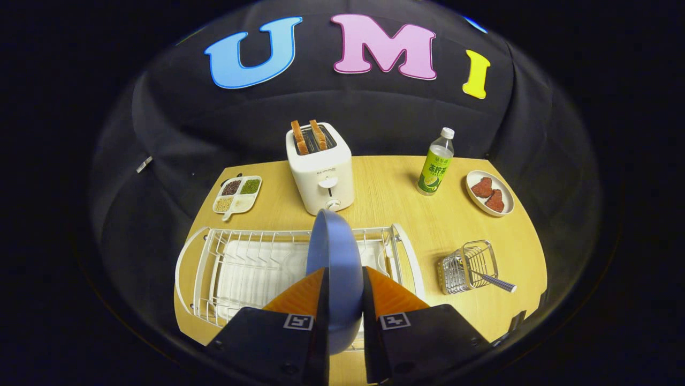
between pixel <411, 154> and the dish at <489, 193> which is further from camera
Pixel <411, 154> is more distant.
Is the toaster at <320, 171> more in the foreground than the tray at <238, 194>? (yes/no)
yes
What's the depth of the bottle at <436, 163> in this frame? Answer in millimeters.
Approximately 364 millimeters.
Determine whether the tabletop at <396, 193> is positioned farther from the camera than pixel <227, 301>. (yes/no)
yes
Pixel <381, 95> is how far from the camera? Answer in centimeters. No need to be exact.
The camera is 45 centimeters from pixel <381, 95>.
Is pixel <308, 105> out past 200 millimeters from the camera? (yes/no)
yes
